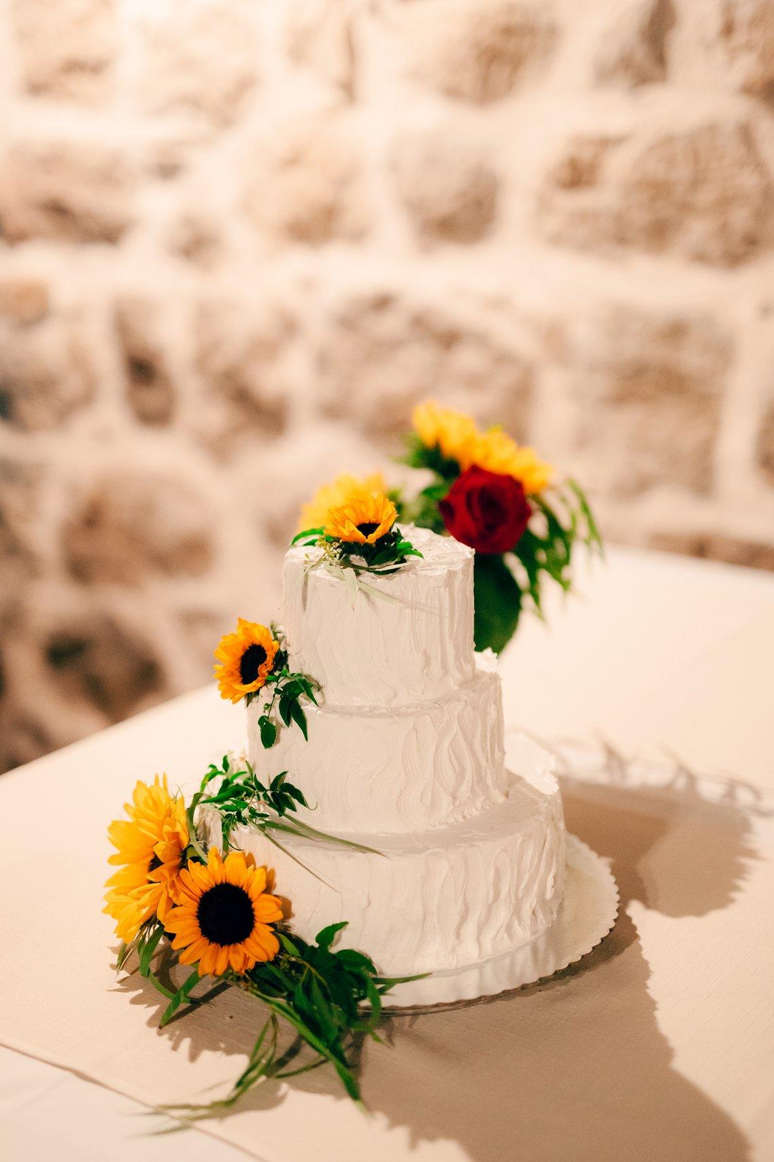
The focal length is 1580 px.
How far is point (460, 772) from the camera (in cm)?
124.5
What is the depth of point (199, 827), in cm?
127.2
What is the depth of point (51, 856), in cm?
140.6
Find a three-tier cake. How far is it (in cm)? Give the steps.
Location: (407, 773)
Edge pixels: (317, 550), (453, 968)
Size in the image = √((453 − 317)² + (968 − 550)²) = 440 px
True size ≈ 34.1 cm
Distance = focal length × true size ÷ size in the image = 1580 × 34.1 ÷ 440 = 122.5 cm
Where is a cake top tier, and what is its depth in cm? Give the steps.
Location: (384, 626)
Edge pixels: (287, 638), (473, 615)
Size in the image = √((473 − 287)² + (638 − 615)²) = 187 px
True size ≈ 14.5 cm
Distance = focal length × true size ÷ size in the image = 1580 × 14.5 ÷ 187 = 122.5 cm
